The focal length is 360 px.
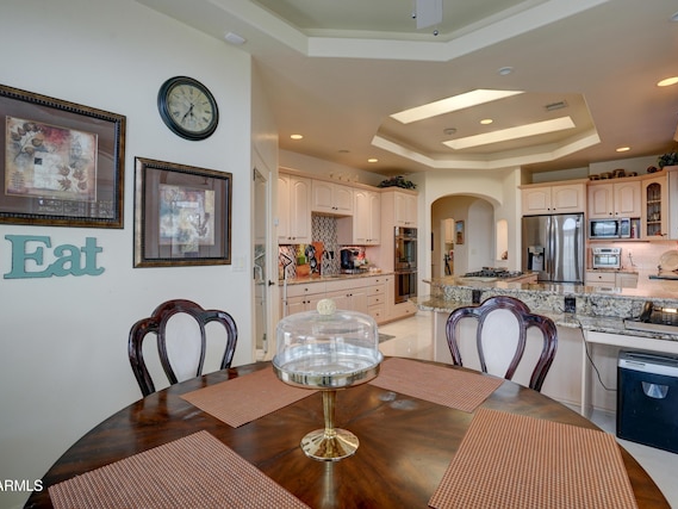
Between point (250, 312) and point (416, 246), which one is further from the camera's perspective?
point (416, 246)

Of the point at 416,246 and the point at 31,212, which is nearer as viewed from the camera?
the point at 31,212

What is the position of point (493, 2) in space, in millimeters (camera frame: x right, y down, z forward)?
(1044, -1695, 2427)

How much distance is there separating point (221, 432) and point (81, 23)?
2223 mm

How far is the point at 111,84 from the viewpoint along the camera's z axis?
2035mm

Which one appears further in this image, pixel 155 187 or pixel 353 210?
pixel 353 210

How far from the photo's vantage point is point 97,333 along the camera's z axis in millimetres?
1977

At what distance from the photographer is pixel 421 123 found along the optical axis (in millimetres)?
4697

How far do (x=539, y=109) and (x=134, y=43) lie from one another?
415 cm

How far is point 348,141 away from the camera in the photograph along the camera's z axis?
15.9ft

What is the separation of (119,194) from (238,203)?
78 cm

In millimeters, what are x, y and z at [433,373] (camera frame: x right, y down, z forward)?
(390, 493, 1490)

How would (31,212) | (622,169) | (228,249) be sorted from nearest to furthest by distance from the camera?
(31,212) < (228,249) < (622,169)

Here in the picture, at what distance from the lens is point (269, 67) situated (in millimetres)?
2884

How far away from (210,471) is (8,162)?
70.3 inches

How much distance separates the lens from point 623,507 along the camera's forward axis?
717 millimetres

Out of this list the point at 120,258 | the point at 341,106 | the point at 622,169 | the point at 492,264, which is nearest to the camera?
the point at 120,258

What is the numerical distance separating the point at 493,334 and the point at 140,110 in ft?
7.67

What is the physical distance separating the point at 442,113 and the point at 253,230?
2901 millimetres

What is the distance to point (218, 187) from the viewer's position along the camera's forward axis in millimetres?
2491

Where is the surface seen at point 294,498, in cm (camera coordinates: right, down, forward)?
(-9, 51, 75)

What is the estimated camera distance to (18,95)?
172 cm

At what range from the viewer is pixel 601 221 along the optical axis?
18.6ft
